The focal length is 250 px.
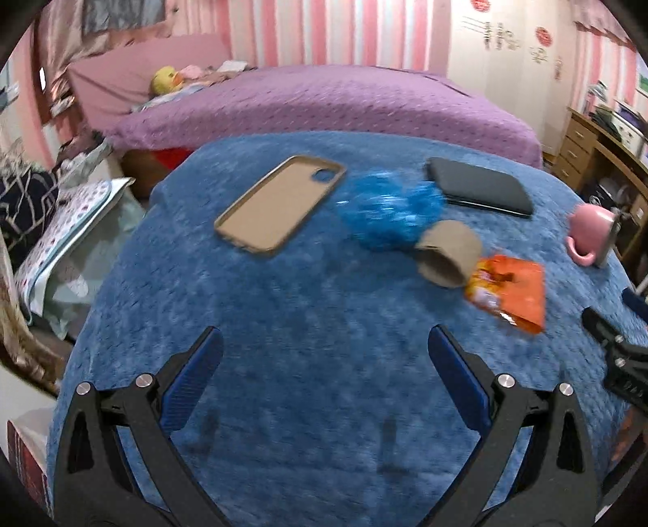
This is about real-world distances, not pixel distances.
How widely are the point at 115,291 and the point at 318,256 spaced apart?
0.642 ft

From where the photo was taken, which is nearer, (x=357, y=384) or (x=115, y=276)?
(x=357, y=384)

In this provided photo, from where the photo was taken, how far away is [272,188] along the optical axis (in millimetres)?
260

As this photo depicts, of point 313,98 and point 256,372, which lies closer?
point 256,372

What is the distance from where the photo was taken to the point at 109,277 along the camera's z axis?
185 millimetres

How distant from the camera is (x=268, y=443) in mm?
114

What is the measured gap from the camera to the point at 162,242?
0.698 feet

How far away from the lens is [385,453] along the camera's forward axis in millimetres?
109

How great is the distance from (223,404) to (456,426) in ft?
0.47

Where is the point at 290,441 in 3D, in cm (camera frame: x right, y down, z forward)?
(-1.9, 10.1, 11.5)

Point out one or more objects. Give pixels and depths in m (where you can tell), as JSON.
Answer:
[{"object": "crumpled blue plastic bag", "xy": [390, 211], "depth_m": 0.180}, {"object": "tan phone case", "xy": [280, 205], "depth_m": 0.241}, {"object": "cardboard tube", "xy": [449, 254], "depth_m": 0.165}, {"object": "dark wallet", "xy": [479, 187], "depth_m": 0.255}, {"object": "pink mug", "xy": [591, 234]}, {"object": "blue blanket", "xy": [284, 325], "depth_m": 0.165}]

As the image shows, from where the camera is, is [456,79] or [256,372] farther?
[456,79]

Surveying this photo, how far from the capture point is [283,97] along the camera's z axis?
76.7 cm

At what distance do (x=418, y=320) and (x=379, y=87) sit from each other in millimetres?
1023

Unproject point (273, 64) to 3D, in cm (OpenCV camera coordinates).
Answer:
(-55.5, -216.4, 207.2)

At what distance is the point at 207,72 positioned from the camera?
1605 mm

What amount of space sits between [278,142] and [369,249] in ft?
0.76

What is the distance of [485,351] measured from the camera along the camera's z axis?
0.15 m
